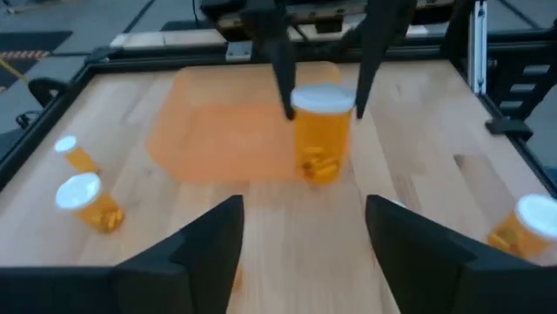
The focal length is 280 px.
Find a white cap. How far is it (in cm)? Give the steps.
Pixel: (319, 98)
Edge pixels: (291, 98), (354, 98)
Apparent size = 354 - 291 = 63 px
Real size ≈ 4.2 cm
Distance = focal length * real size / apparent size = 280 * 4.2 / 63 = 18.7 cm
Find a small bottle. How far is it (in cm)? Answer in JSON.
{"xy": [66, 146], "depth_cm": 35.0}
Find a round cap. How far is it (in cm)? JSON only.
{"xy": [536, 208], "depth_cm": 25.9}
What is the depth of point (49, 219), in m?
0.352
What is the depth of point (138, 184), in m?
0.382
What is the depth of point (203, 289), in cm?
6.7
